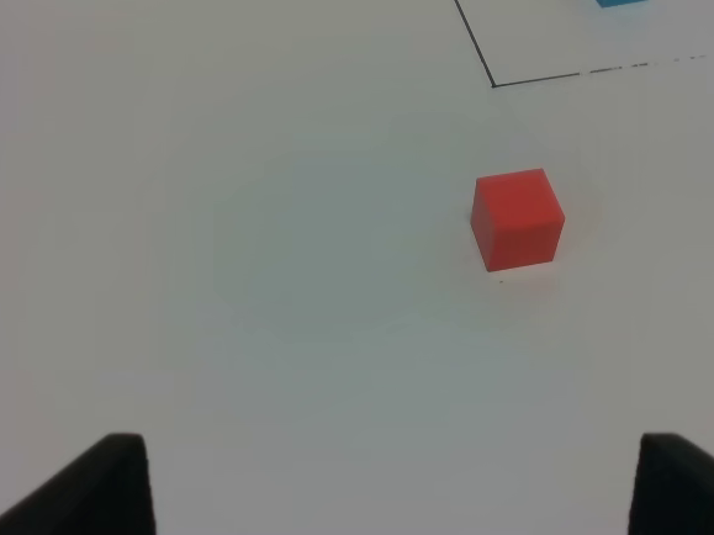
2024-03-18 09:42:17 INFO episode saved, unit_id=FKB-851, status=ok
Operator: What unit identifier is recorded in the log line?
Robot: FKB-851
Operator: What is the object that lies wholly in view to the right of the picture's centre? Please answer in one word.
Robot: Cube
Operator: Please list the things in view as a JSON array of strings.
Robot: ["red cube", "partly visible blue object", "black lines", "pale surface", "two black gripper fingertips"]
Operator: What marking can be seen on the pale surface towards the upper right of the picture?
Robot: Two thin black lines meet at a corner, and one of them becomes broken towards the right.
Operator: Is the spot at 59,199 nearer the camera than the red cube at pixel 518,217 is?
Robot: no
